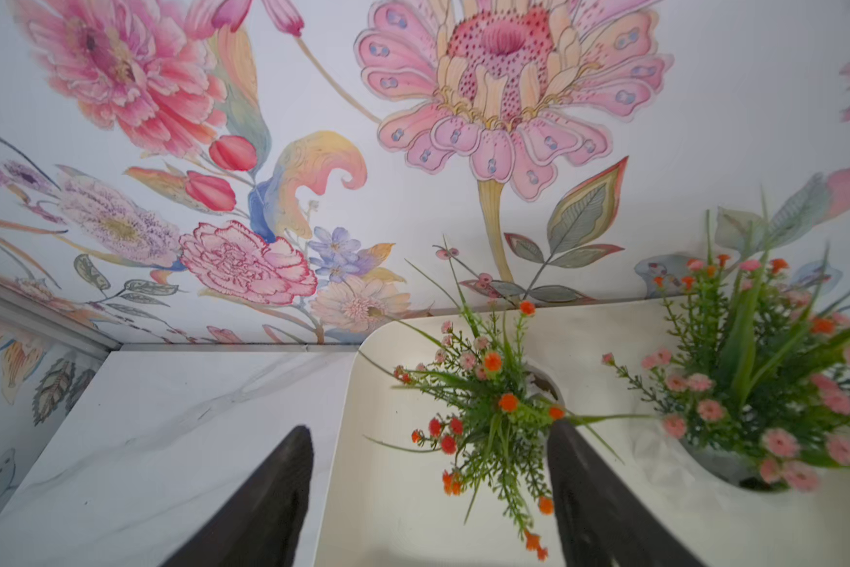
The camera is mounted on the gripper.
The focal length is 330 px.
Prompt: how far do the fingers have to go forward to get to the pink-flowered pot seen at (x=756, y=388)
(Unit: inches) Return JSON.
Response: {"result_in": 2.6}

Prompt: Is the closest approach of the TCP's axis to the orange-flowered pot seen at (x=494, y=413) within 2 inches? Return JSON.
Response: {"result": false}

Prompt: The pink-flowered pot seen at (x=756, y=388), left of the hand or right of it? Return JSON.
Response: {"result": "right"}

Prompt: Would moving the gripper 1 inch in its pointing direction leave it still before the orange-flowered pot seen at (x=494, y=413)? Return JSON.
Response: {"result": true}

